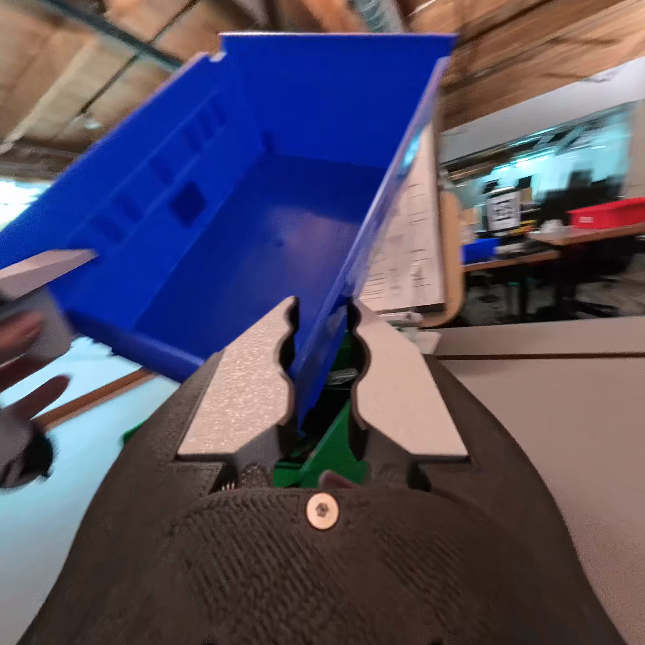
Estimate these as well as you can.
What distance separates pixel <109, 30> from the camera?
2.187 meters
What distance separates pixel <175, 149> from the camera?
0.241 meters
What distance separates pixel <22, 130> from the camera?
3.313 meters
